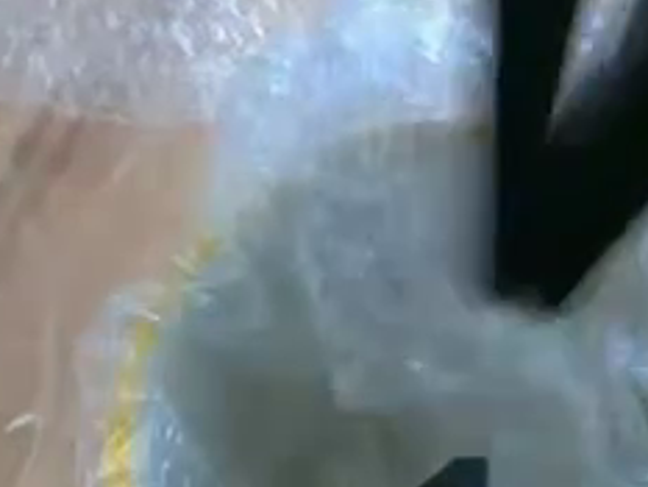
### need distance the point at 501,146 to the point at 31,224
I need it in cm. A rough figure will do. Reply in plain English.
In the real scene, the point at 501,146 and the point at 31,224 are separated by 15 cm, point to point.

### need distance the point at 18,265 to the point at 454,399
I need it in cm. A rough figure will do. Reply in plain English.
In the real scene, the point at 18,265 and the point at 454,399 are separated by 13 cm, point to point.

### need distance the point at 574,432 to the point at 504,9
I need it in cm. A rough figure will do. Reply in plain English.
In the real scene, the point at 574,432 and the point at 504,9 are separated by 6 cm, point to point.

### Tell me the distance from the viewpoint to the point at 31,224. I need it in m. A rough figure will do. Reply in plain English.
The depth of the point at 31,224 is 0.23 m.

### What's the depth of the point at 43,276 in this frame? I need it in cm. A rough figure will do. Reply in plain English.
The point at 43,276 has a depth from the camera of 22 cm.

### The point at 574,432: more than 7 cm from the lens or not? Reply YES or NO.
YES

